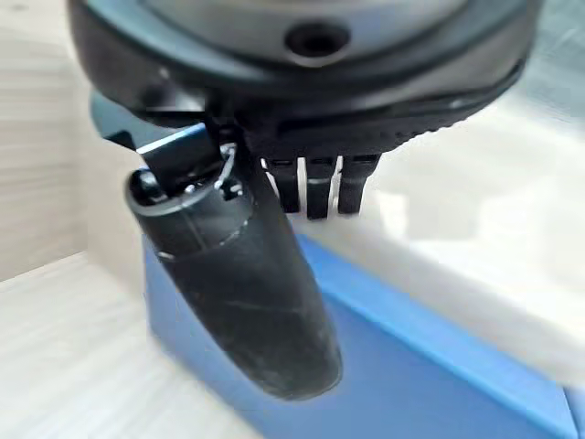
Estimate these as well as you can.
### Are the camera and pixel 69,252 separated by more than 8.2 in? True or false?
True

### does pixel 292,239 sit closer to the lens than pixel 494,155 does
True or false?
True

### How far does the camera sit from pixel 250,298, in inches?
2.7

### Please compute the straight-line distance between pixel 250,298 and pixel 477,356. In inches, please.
5.9

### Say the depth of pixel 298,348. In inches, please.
3.3

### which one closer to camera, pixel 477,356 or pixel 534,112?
pixel 534,112

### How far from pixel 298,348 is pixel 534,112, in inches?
5.9

